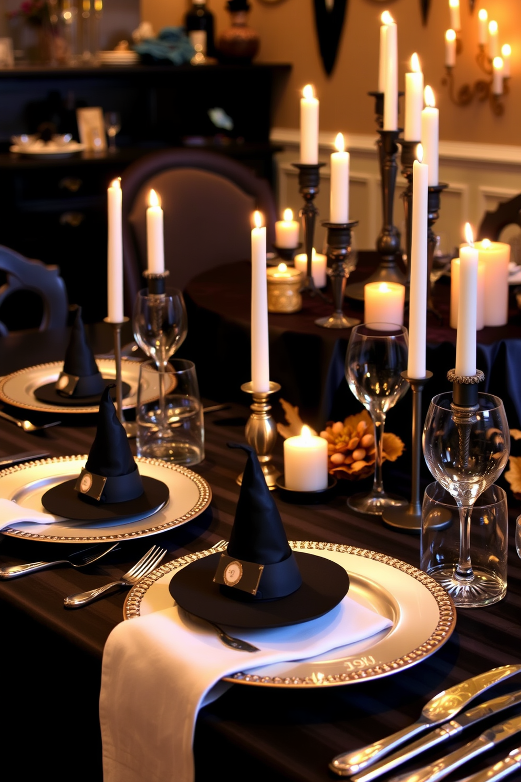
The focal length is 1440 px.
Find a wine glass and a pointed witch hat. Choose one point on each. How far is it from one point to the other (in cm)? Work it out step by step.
Wine glass: pixel (466, 477), depth ≈ 145.7 cm
Pointed witch hat: pixel (259, 569), depth ≈ 137.1 cm
Offset in the image plane ≈ 22.5 cm
Depth offset = 145.7 - 137.1 = 8.6 cm
Distance = √(offset in the image plane² + depth offset²) = √(22.5² + 8.6²) = 24.1 cm
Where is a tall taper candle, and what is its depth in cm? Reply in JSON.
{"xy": [418, 272], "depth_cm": 155.1}
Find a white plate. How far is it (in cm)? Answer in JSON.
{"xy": [370, 589], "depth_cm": 144.3}
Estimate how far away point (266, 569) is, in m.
1.373
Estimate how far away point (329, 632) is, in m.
1.348
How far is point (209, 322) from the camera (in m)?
2.214
